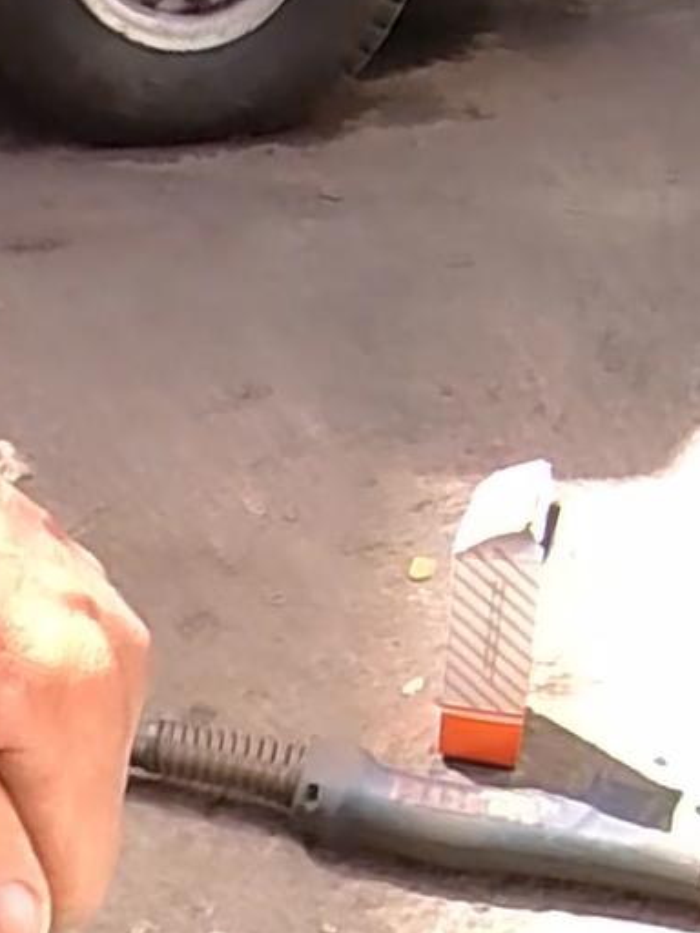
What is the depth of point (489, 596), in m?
0.56
